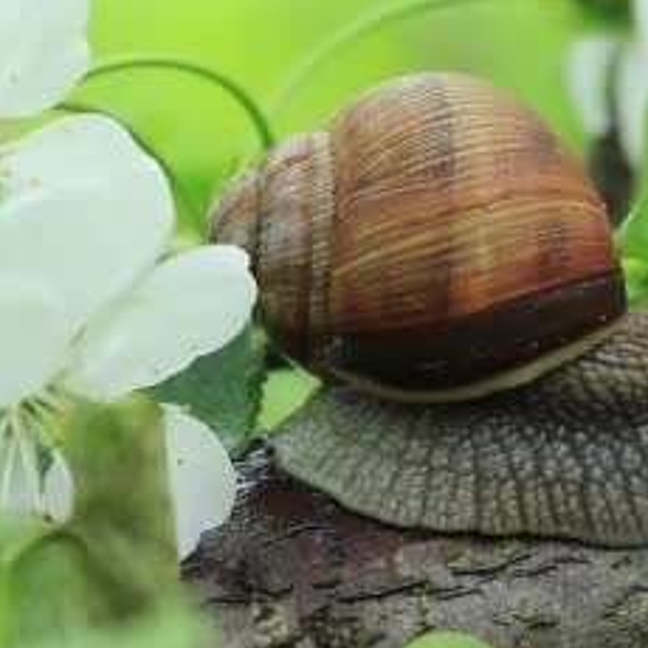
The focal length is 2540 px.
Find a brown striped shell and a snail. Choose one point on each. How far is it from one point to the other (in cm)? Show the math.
Brown striped shell: pixel (426, 243), depth ≈ 17.4 cm
Snail: pixel (491, 328), depth ≈ 17.4 cm
Gap across the image ≈ 0.7 cm
Depth gap = 17.4 - 17.4 = 0.0 cm
Straight-line distance = √(gap across the image² + depth gap²) = √(0.7² + 0.0²) = 0.7 cm
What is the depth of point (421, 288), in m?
0.173
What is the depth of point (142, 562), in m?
0.145
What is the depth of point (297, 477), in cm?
17.1
